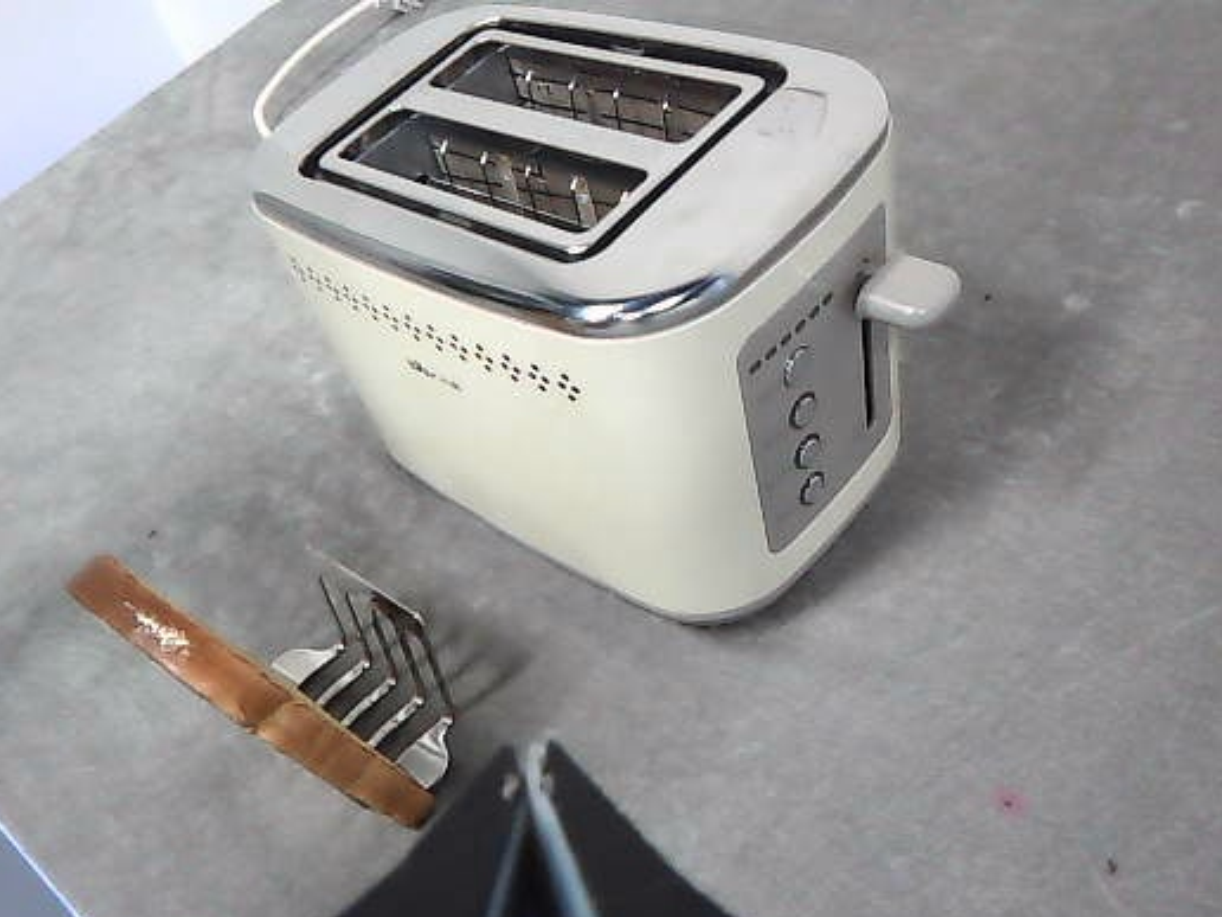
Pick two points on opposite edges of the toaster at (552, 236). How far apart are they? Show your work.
Actual size ≈ 28.3 cm
Edge pixels: (296, 108), (900, 410)
Size in the image = √((900 − 296)² + (410 − 108)²) = 675 px
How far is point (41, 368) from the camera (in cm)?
73.2
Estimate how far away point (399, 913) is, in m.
0.09
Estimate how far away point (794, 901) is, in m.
0.38
